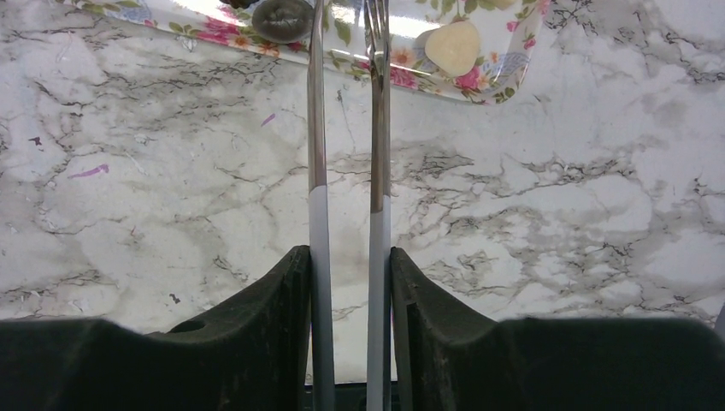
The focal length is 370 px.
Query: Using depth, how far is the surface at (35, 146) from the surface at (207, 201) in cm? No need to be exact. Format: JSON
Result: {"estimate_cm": 11}
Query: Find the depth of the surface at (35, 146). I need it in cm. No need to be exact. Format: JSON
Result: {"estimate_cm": 23}
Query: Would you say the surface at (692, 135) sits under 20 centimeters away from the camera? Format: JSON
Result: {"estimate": false}
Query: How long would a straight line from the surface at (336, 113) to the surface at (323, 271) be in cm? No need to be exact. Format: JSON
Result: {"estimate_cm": 15}
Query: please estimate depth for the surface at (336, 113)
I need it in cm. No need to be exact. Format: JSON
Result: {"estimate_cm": 25}
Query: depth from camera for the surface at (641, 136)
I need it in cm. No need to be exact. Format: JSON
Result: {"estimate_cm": 29}
